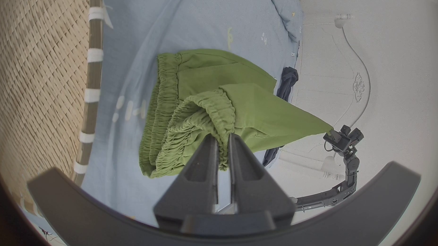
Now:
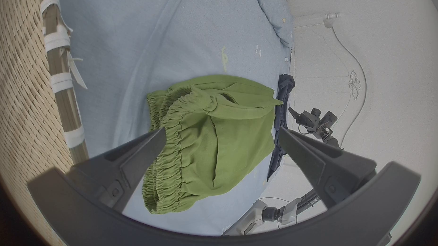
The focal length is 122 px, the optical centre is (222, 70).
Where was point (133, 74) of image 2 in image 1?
[148, 36]
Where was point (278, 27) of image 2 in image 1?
[287, 20]
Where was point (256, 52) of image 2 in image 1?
[261, 39]
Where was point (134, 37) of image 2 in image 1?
[152, 5]
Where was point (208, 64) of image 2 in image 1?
[214, 40]
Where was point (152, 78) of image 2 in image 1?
[163, 42]
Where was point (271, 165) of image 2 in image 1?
[266, 155]
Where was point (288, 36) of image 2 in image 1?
[296, 31]
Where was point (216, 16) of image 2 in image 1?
out of view
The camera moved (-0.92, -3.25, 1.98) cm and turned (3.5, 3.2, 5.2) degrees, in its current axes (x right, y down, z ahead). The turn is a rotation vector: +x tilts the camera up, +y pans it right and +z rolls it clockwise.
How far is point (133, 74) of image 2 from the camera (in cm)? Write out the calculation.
Match in image 1: (148, 36)
Lens distortion: too large to triangulate
Depth: about 12.0 cm
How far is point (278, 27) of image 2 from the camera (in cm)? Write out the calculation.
Match in image 1: (287, 20)
Lens distortion: too large to triangulate
Depth: about 61.7 cm
